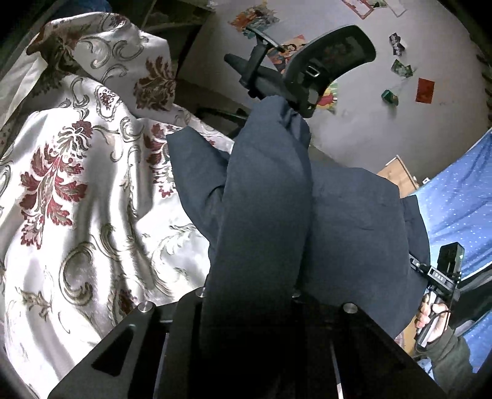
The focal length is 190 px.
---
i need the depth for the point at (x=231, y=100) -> ~1546 millimetres
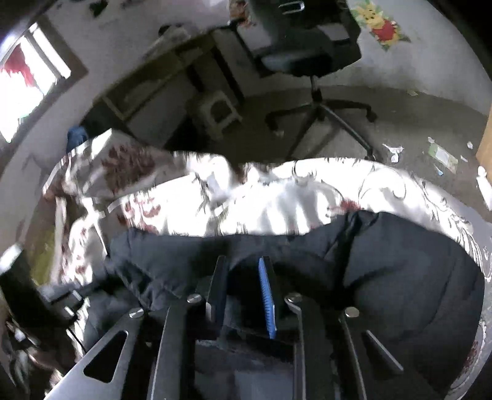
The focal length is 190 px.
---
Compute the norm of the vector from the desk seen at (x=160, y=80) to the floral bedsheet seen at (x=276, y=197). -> ~884 millimetres
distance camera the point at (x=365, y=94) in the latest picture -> ~938 millimetres
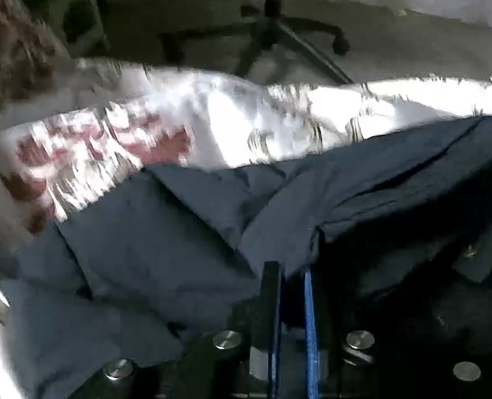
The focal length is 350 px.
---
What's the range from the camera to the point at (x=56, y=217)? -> ~230 millimetres
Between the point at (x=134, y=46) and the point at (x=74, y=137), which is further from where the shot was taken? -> the point at (x=134, y=46)
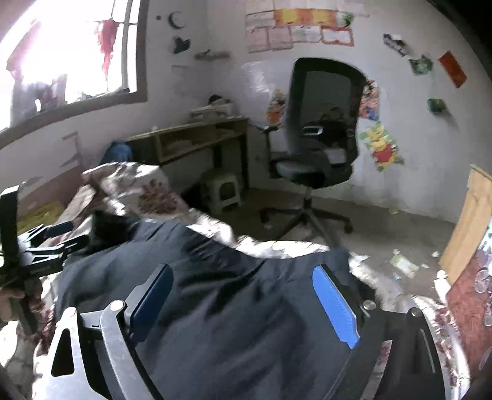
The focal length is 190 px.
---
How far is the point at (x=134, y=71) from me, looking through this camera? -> ~829 millimetres
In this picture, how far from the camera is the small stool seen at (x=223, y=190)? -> ~1518 millimetres
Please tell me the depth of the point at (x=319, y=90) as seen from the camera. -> ~613 millimetres
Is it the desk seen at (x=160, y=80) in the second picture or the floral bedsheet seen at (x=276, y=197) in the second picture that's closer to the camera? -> the floral bedsheet
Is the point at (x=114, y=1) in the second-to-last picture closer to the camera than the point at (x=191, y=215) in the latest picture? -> no
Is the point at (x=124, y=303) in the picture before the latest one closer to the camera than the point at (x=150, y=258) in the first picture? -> yes
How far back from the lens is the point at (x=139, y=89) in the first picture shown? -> ~263 millimetres
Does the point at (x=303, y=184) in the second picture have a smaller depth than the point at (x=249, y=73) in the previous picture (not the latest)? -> yes
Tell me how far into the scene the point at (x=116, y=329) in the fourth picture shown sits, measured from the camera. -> ~49 millimetres
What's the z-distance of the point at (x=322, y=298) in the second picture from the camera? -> ~118 millimetres
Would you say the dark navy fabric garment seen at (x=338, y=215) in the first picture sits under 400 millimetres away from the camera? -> yes
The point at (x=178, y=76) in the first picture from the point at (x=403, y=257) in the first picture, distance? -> ~1880 millimetres
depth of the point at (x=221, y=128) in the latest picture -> ~1300 millimetres
